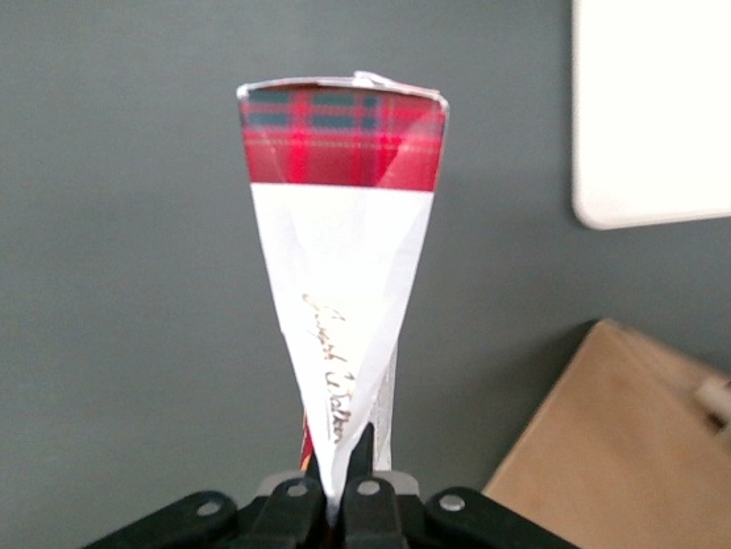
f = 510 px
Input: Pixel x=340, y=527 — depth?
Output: around 113 mm
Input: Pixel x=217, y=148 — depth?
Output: around 537 mm
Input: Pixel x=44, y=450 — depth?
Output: around 679 mm
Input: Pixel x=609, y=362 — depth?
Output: around 518 mm
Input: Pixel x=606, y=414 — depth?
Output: around 487 mm
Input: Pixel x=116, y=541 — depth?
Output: around 99 mm
